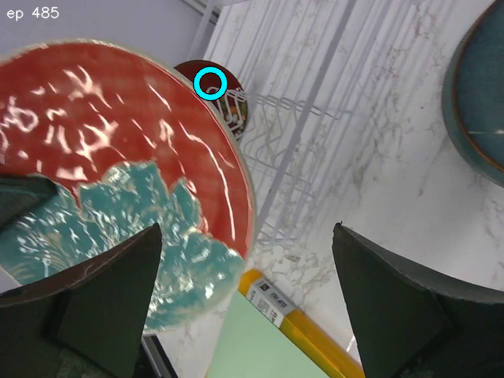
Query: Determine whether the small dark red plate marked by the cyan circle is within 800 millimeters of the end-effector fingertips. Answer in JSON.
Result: {"result": true}
